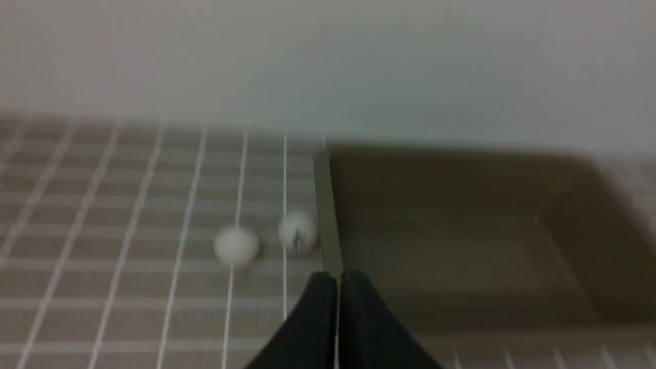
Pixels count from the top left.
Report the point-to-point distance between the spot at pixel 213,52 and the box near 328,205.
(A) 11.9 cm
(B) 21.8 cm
B
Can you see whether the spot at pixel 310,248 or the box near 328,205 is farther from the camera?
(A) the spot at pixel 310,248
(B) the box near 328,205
A
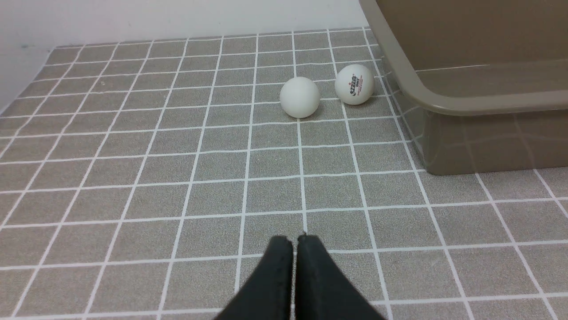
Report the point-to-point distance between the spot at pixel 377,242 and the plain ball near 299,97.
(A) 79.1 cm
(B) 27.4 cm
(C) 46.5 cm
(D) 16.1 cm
D
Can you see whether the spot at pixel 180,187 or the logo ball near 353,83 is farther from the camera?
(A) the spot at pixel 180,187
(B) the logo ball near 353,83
B
